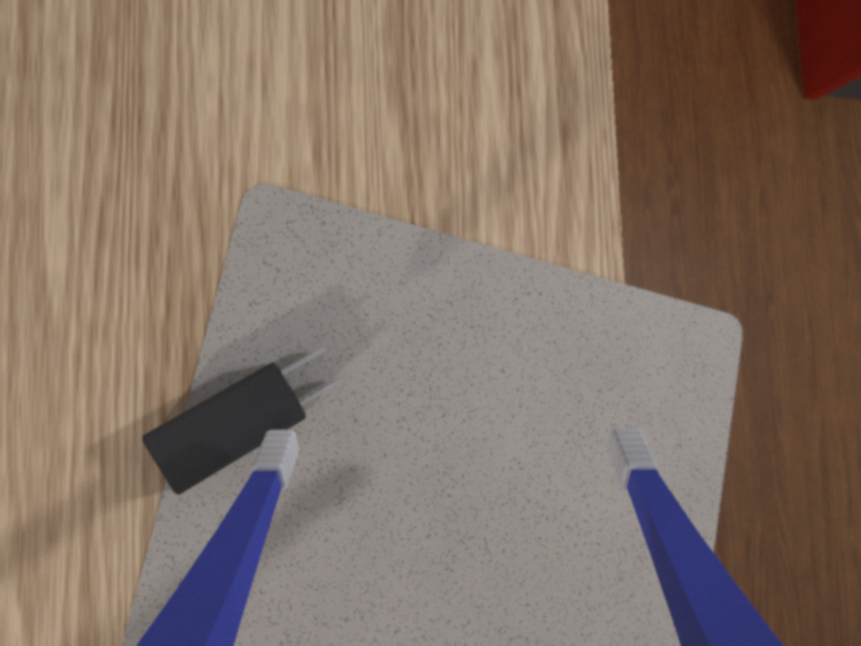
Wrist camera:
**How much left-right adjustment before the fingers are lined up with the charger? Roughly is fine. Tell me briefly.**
Best guess: 75 mm left.

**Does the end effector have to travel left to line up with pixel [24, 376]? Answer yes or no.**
yes

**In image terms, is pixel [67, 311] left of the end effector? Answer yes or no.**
yes

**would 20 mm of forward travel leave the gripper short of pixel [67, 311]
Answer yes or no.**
yes

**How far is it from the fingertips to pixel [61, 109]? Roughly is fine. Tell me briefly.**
That's about 181 mm.

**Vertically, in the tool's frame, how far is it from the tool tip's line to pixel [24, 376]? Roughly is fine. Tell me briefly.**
5 mm up relative to the gripper axis.

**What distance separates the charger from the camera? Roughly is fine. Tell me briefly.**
Somewhere near 172 mm.

